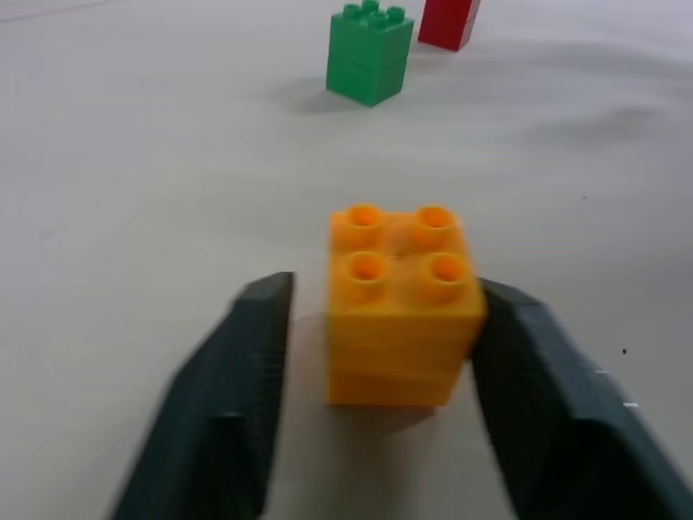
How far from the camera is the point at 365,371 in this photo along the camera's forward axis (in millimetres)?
89

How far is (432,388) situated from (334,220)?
4.3 cm

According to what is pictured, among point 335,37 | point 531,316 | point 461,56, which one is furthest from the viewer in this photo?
point 461,56

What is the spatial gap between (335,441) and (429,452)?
21mm

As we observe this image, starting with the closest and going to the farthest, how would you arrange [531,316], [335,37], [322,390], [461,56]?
[531,316]
[322,390]
[335,37]
[461,56]

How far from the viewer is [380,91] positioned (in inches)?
8.63

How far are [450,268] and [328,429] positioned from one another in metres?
0.046

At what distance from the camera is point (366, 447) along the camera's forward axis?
95 millimetres

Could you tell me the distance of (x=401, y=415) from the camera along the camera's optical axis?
10.0 centimetres

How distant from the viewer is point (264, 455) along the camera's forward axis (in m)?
0.070

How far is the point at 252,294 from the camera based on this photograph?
0.085m

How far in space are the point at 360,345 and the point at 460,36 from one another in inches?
10.73

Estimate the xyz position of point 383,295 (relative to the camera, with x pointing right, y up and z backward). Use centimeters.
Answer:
(0.7, -0.7, -8.5)

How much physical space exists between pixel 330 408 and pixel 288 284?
31mm

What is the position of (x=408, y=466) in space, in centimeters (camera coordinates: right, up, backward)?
(1.4, -4.5, -9.2)

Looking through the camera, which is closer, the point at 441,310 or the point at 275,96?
the point at 441,310

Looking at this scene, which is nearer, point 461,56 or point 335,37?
point 335,37

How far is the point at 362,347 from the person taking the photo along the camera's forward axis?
0.083 meters

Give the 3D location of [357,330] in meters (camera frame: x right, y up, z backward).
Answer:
(0.002, -0.013, -0.083)

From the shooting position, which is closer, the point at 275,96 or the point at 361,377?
the point at 361,377

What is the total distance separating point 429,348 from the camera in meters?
0.085

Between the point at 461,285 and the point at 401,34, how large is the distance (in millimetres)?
168

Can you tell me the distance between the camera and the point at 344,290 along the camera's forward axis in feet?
0.281
